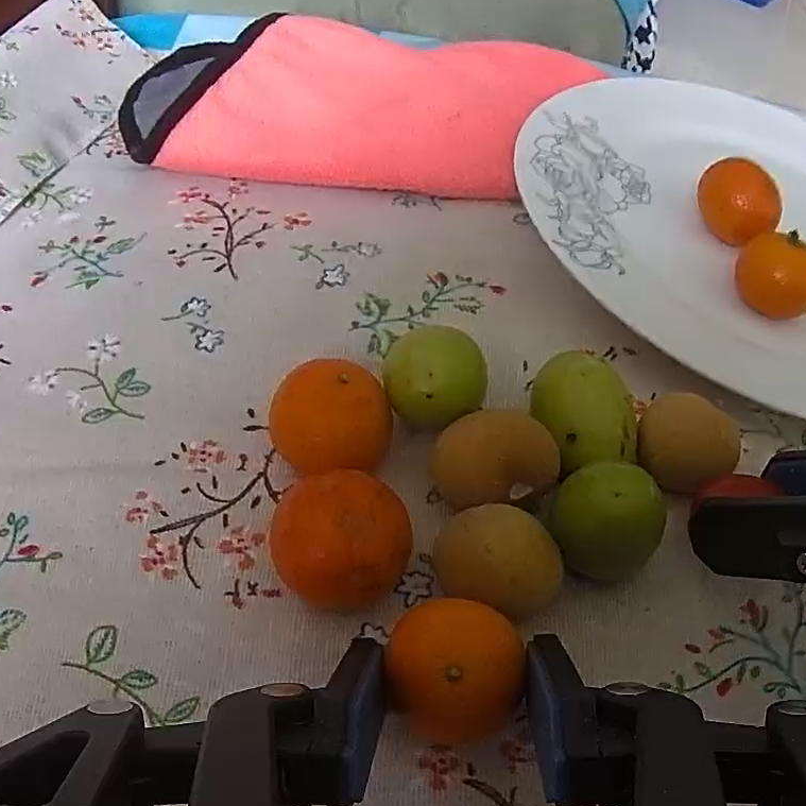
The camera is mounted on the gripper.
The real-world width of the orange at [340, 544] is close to thirty-two millimetres.
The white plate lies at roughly two hundred ninety-six millimetres from the camera.
